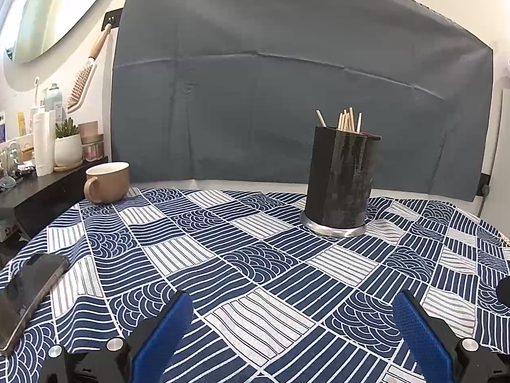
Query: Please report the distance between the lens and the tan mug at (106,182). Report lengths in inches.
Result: ~14.5 in
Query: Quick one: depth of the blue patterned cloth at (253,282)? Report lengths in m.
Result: ~0.260 m
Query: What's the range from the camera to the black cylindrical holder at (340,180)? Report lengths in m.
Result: ~0.361 m
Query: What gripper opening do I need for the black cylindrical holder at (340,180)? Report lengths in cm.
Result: ~10.1 cm
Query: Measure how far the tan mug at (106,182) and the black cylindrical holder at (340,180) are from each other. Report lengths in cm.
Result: ~42.4 cm
